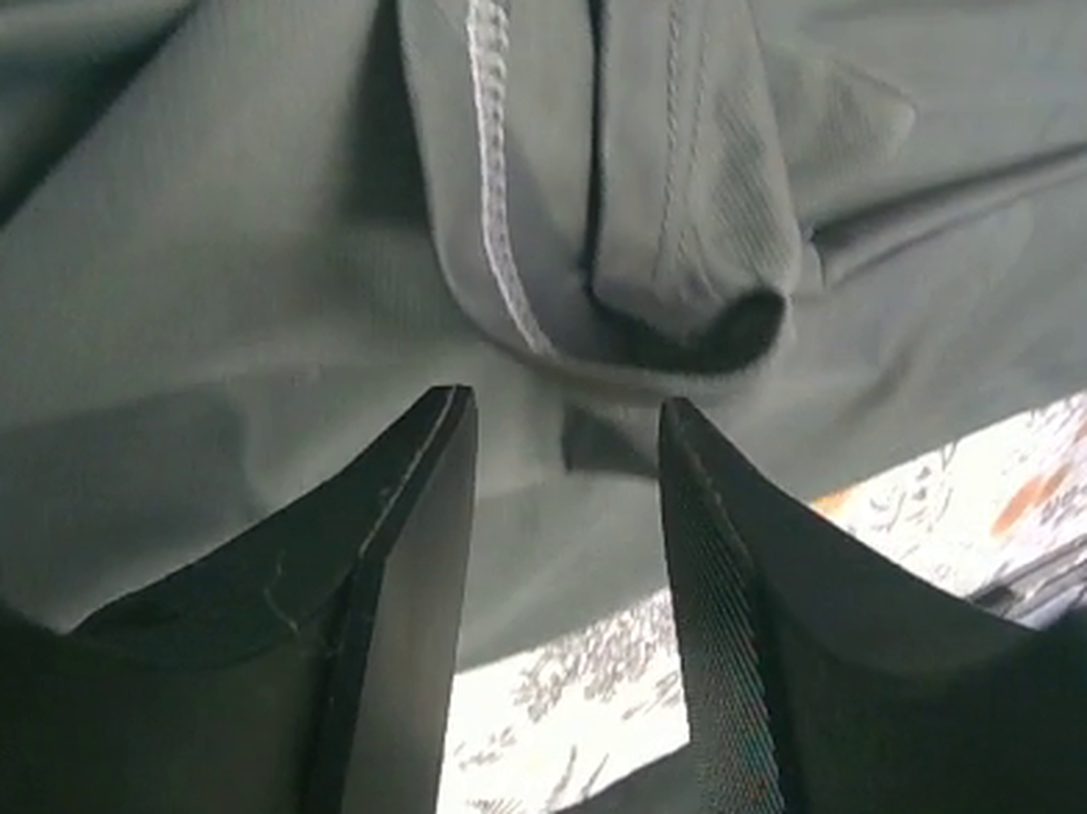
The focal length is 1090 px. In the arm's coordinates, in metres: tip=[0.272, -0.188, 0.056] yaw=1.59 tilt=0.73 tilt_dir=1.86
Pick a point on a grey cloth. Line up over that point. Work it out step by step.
Grey cloth: pixel (807, 23)
Spot straight below the gripper: (429, 304)
Offset right in the image ≈ 0.080 m
Offset up in the image ≈ 0.022 m
Image right, in the arm's axes = (cos(yaw), sin(yaw)) = (cos(1.59), sin(1.59)) = (-0.019, 1.000)
Image up, in the arm's axes = (-sin(yaw), cos(yaw)) = (-1.000, -0.019)
Move = offset right × image right + offset up × image up = 0.080 × (-0.019, 1.000) + 0.022 × (-1.000, -0.019) = (-0.024, 0.080) m
Target = tip + move = (0.272, -0.188) + (-0.024, 0.080) = (0.248, -0.108) m
Distance to move = √((-0.024)² + 0.080²) = 0.084 m
Lined up before moving (within 0.02 m)? 0.084 ≥ 0.02, so no
